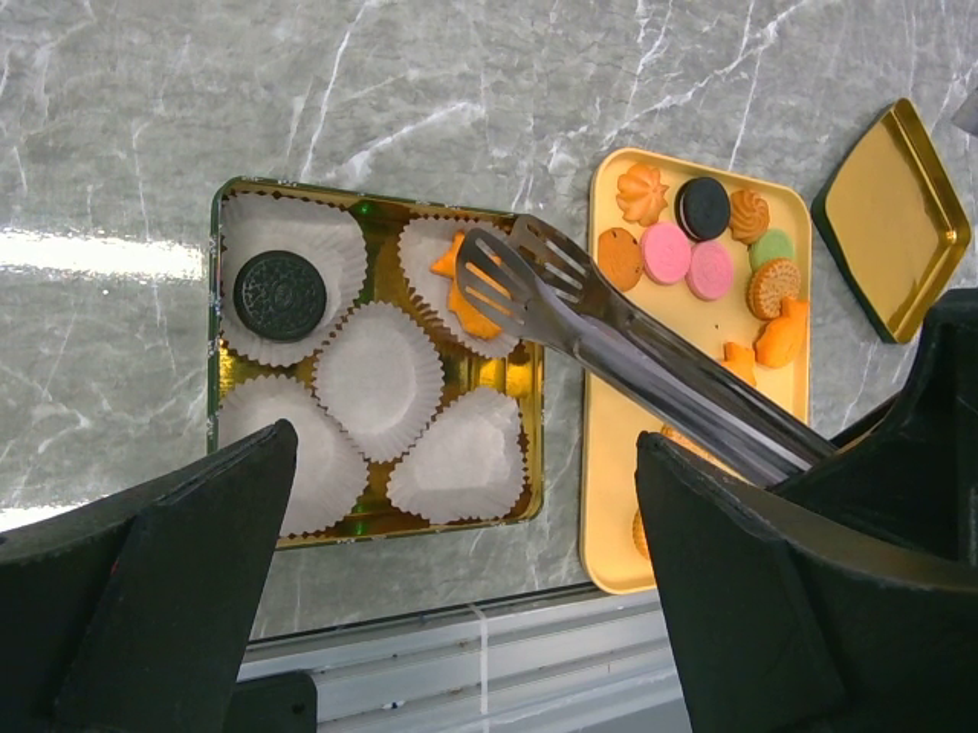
Where should a text box go to avoid covering the tan swirl, left or right?
Answer: left
Taking x as the pixel column, increasing rightward, which object would argmax over x return: the green disc at [773, 245] or the white paper cup?
Answer: the green disc
If the camera pans steadily, which direction, right or left, makes the tan swirl drop out of view soonest?
Answer: left
Sliding the embossed dark disc at [281, 293] straight sideways out of the frame, which way is the shorter trip, right or left?
Answer: left
Cropping steadily from the left border, which object starts losing pixels first: the green disc at [773, 245] or the embossed dark disc at [281, 293]?
Answer: the embossed dark disc
Does the embossed dark disc at [281, 293] fall short of being as close to the camera as the dark chocolate disc at [705, 206]?
Answer: no
